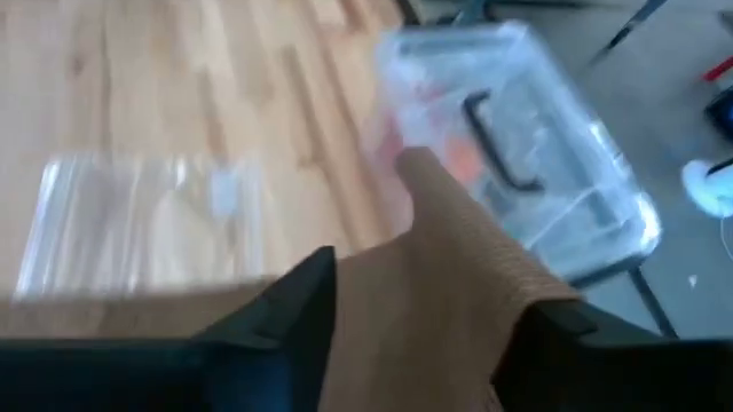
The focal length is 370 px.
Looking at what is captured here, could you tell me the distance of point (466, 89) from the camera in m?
0.33

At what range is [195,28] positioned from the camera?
471 millimetres

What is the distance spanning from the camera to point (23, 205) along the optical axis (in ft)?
1.10

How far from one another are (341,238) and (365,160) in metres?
0.11

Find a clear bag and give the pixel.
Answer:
(139, 212)

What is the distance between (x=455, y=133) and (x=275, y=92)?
25.9 cm

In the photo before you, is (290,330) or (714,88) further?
(714,88)

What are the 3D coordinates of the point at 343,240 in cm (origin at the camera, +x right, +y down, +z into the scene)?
(-2.4, 3.9, 40.4)

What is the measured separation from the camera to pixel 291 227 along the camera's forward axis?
15.57 inches

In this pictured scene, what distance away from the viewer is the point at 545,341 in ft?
0.21

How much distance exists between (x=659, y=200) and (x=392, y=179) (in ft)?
6.09

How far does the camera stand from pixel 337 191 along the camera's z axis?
0.43m

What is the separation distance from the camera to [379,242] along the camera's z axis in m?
0.41

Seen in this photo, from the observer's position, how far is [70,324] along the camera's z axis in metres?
0.31

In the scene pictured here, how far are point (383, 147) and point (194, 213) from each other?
0.22 meters

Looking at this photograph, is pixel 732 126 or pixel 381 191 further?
pixel 732 126

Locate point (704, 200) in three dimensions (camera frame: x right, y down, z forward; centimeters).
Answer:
(167.3, -1.9, 181.2)

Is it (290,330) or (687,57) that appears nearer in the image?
(290,330)
